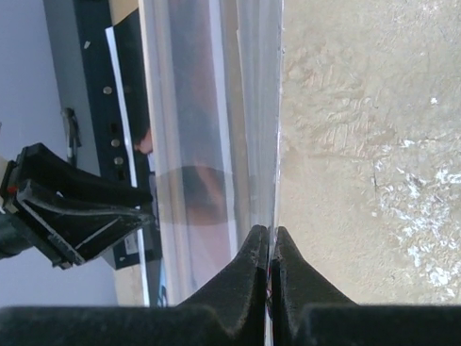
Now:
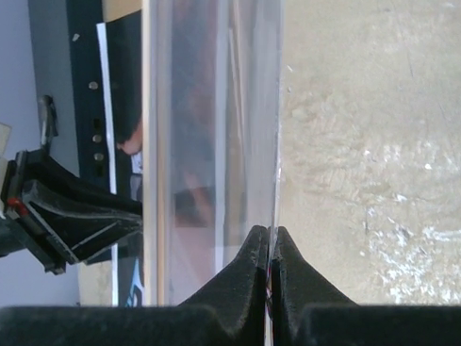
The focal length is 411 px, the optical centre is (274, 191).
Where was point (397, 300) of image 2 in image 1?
[416, 262]
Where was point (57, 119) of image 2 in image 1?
[78, 129]
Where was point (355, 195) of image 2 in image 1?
[361, 150]
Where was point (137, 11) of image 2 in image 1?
[136, 7]
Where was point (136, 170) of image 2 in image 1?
[152, 168]
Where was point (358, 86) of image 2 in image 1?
[351, 28]
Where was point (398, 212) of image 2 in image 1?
[407, 160]
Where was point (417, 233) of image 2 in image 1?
[429, 179]
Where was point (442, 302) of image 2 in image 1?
out of view
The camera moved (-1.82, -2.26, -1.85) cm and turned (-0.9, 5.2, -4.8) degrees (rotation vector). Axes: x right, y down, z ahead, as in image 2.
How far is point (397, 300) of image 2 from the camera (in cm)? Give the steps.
Same point in image 1: (416, 262)
Lens distortion: small
Without the rotation = (416, 262) rotated by (0.9, -5.2, 4.8) degrees = (369, 263)
Shift in y = 263 - 300 = -37 px
Pixels from centre = 263 - 191 = 72 px
Depth = (focal length × move down - pixels from centre × move ahead) / shift = (411 × (-2.26) - 72 × (-1.85)) / (-37) = (-928.86 - (-133.2)) / (-37) = -795.66 / (-37) = 21.5 cm
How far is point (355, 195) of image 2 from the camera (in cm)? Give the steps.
Same point in image 1: (361, 150)
Lens distortion: small
Without the rotation = (361, 150) rotated by (0.9, -5.2, 4.8) degrees = (326, 150)
Shift in y = 150 - 195 = -45 px
Pixels from centre = 150 - 191 = -41 px
Depth = (focal length × move down - pixels from centre × move ahead) / shift = (411 × (-2.26) - (-41) × (-1.85)) / (-45) = (-928.86 - 75.85) / (-45) = -1004.71 / (-45) = 22.3 cm
